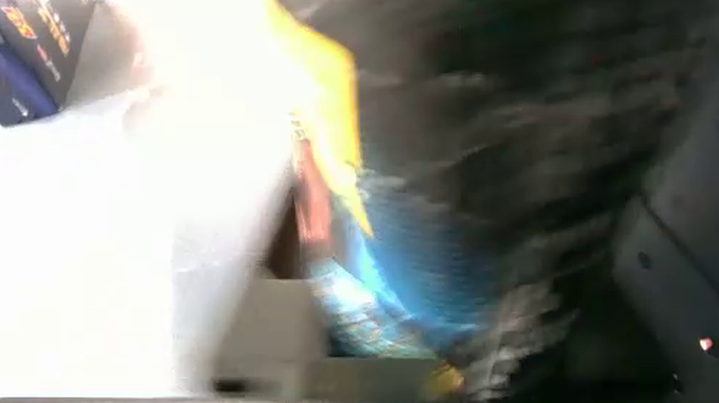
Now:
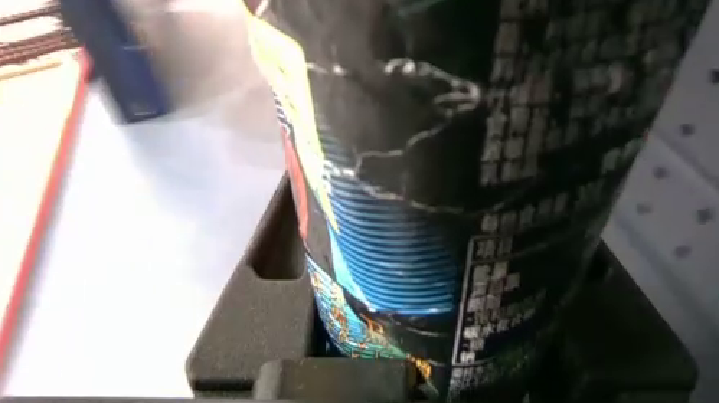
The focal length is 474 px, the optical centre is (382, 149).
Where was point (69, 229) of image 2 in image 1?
out of view
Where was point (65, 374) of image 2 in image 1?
out of view
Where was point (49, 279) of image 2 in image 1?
out of view
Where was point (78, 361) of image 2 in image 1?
out of view
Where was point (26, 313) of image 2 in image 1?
out of view
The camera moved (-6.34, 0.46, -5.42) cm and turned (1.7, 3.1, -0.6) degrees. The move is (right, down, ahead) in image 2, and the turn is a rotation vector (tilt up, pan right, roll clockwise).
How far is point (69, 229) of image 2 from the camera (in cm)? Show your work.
In image 1: out of view, so can't triangulate
Depth by eye ≈ 25.1 cm
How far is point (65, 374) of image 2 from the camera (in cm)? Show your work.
In image 1: out of view, so can't triangulate
Depth by eye ≈ 19.7 cm
